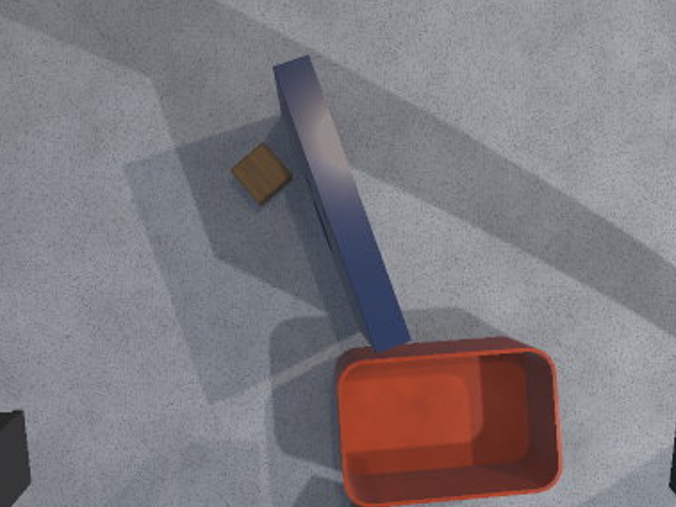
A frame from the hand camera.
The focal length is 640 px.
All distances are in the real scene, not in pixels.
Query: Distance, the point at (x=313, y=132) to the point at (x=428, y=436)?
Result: ~27.5 cm
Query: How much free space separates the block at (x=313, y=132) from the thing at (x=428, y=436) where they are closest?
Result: ~1.5 cm
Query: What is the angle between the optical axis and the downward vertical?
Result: ~3°
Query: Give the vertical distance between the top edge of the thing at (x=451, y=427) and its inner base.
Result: ~6.1 cm
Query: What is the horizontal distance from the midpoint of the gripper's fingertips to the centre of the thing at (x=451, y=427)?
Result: ~13.4 cm
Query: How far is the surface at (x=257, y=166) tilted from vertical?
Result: ~90°
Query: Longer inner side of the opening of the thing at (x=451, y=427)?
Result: ~15.4 cm
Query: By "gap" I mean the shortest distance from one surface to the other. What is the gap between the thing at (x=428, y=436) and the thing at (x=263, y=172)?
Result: ~13.6 cm
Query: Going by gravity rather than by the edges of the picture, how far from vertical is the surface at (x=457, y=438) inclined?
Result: ~90°
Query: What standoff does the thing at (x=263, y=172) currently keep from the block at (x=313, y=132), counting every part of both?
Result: ~0.9 cm
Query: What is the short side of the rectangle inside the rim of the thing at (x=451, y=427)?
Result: ~9.9 cm
